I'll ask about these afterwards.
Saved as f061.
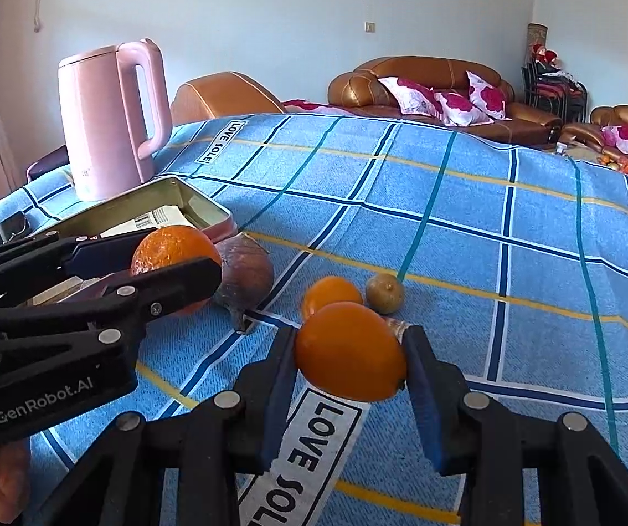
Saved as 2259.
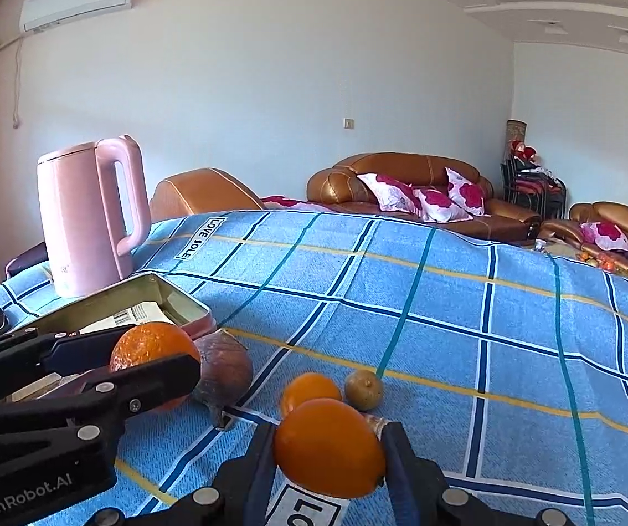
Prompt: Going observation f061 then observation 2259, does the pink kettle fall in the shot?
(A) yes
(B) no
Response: A

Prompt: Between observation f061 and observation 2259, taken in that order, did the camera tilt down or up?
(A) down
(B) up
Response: B

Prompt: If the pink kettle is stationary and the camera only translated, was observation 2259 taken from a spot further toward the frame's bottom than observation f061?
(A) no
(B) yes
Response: A

